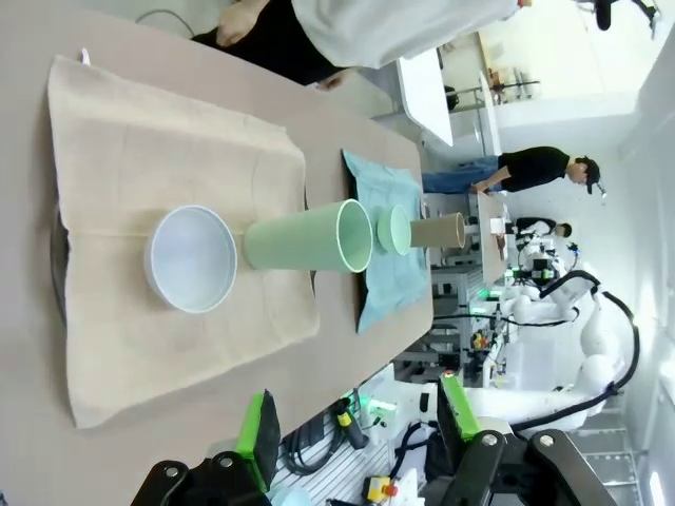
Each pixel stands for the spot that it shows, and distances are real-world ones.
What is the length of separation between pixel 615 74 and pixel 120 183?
4.913 metres

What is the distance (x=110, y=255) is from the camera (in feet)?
1.205

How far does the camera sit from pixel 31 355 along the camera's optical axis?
0.910 ft

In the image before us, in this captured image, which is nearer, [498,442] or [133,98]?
[498,442]

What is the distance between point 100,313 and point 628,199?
521.7cm

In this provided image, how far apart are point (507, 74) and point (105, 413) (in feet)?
15.323

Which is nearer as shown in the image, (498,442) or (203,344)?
(498,442)

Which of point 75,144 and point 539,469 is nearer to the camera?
point 539,469

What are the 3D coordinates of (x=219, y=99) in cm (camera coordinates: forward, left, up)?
(54.4, 17.4, 25.2)

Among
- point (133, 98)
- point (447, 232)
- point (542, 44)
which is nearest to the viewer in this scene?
point (133, 98)

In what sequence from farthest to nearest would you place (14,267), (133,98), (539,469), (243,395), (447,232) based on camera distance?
(447,232), (243,395), (133,98), (14,267), (539,469)

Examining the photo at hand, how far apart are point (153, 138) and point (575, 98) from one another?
4.642 m

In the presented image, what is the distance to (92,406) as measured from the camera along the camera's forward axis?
328 mm

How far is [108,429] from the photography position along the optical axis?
1.154 ft

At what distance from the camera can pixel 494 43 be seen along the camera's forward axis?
11.963 ft

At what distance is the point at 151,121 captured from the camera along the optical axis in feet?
1.374

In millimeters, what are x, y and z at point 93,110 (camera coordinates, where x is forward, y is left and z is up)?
(344, 264, 167)

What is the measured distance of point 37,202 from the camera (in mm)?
295

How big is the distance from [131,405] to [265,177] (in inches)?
15.97

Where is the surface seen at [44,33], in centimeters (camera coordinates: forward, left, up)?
(27.7, 31.3, 24.9)

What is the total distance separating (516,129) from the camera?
155.27 inches

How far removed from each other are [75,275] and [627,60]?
5.120 meters

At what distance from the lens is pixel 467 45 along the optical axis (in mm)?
3746
